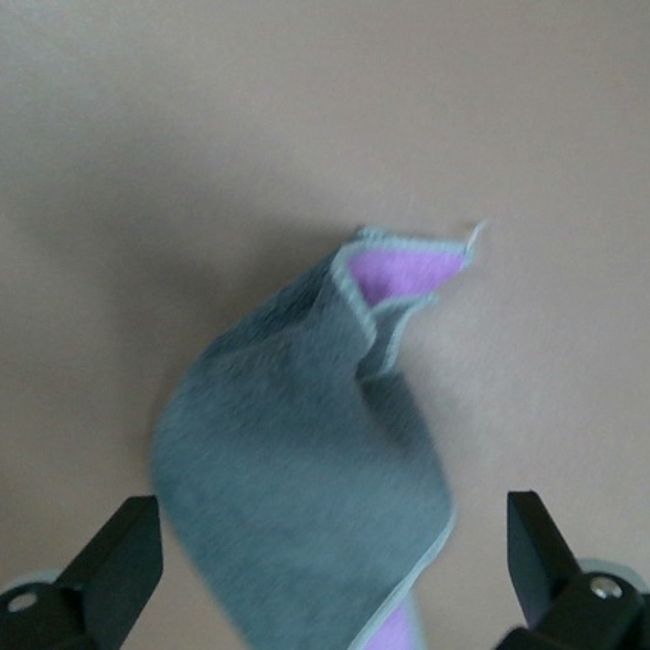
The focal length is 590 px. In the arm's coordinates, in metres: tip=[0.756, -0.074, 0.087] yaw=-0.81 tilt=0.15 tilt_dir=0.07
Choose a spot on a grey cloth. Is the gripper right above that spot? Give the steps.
Grey cloth: pixel (302, 489)
Going straight down, the gripper lands at: (328, 433)
Gap right in the picture ~ -0.012 m
Gap up in the picture ~ -0.023 m
Picture right, in the arm's axes = (cos(yaw), sin(yaw)) = (cos(-0.81), sin(-0.81)) = (0.689, -0.724)
Picture up, in the arm's axes = (-sin(yaw), cos(yaw)) = (0.724, 0.689)
Move = gap right * picture right + gap up * picture up = -0.012 * (0.689, -0.724) + (-0.023) * (0.724, 0.689) = (-0.025, -0.007) m
Goal = tip + move = (0.756, -0.074) + (-0.025, -0.007) = (0.731, -0.081) m
Distance to move = sqrt((-0.025)**2 + (-0.007)**2) = 0.026 m
Lined up (within 0.02 m)? 0.026 >= 0.02, so no
